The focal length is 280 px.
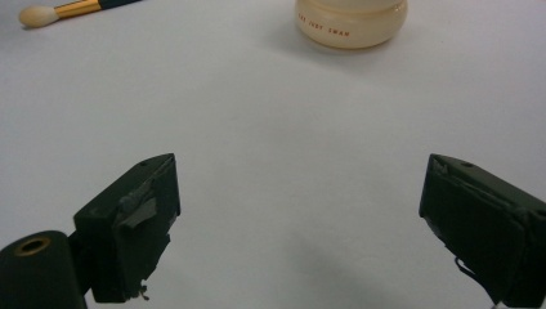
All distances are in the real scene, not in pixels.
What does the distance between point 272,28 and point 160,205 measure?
24.8 cm

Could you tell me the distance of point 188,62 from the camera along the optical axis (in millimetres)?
253

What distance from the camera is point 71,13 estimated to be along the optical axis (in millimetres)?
315

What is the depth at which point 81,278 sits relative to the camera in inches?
2.40

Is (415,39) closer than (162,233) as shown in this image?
No

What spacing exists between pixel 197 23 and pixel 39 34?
17.1cm

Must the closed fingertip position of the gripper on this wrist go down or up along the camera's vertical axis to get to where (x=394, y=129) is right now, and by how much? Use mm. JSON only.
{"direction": "up", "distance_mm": 26}

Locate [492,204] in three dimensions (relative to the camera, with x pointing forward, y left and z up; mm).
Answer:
(66, -52, -12)

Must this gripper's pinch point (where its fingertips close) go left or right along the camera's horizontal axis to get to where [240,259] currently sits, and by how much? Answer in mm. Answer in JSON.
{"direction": "left", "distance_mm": 25}

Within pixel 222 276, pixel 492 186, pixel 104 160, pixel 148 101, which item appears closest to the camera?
pixel 492 186

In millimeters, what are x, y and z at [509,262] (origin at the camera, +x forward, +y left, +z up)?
(62, -53, -24)

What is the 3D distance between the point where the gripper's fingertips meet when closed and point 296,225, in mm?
51

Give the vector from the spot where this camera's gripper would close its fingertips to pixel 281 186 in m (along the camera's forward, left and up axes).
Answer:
(0.057, 0.003, -0.010)

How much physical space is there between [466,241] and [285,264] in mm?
87

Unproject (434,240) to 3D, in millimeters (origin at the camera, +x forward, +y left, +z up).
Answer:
(144, -85, -44)

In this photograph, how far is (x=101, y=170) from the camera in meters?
0.183

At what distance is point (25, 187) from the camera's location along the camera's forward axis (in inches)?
7.02

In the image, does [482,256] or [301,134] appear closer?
[482,256]

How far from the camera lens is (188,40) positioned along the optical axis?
0.276 m

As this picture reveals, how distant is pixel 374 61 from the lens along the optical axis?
241mm

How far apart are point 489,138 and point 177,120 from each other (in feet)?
0.712

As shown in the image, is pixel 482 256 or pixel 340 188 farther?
pixel 340 188

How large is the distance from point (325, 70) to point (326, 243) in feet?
0.490

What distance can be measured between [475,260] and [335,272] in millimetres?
76

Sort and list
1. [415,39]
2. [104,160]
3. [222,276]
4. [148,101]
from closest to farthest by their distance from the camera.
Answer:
[222,276], [104,160], [148,101], [415,39]

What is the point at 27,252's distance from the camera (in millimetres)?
58

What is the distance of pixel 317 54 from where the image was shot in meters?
0.250
